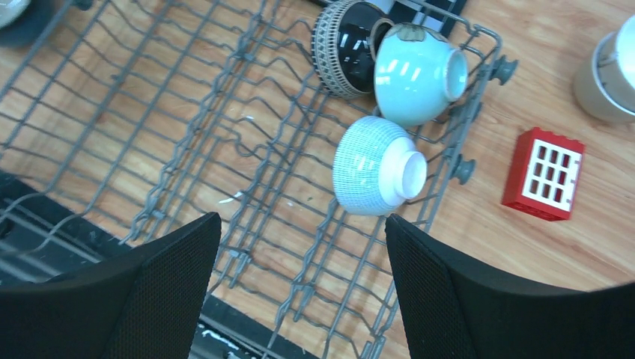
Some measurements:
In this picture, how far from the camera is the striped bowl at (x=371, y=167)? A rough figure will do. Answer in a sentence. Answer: The estimated depth of the striped bowl at (x=371, y=167) from the camera is 0.31m.
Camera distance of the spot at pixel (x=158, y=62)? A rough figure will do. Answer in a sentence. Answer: The z-distance from the camera to the spot at pixel (x=158, y=62) is 0.43m.
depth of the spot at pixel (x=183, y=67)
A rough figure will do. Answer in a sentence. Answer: The camera is separated from the spot at pixel (x=183, y=67) by 0.43m.
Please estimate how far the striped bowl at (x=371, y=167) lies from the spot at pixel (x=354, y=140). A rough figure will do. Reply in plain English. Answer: Straight-line distance, the striped bowl at (x=371, y=167) to the spot at pixel (x=354, y=140): 0.03m.
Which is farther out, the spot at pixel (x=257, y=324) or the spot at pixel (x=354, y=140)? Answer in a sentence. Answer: Between the spot at pixel (x=354, y=140) and the spot at pixel (x=257, y=324), the one that lies farther from the camera is the spot at pixel (x=257, y=324).
